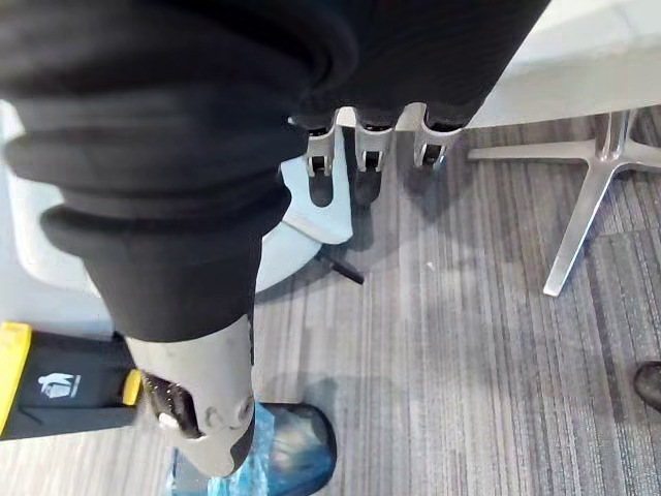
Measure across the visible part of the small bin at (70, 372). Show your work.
Physical size: about 31.5 cm
Opposite edges: (70, 337), (70, 432)
Size in the image = 432 - 337 = 95 px
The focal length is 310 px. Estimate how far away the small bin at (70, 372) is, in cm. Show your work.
Distance = focal length * physical size / size in the image = 310 * 31.5 / 95 = 102.8 cm
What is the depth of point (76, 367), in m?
1.053
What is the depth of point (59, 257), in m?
0.738
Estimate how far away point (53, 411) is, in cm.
99.0
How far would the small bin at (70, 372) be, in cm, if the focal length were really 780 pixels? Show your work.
Distance = focal length * physical size / size in the image = 780 * 31.5 / 95 = 258.6 cm
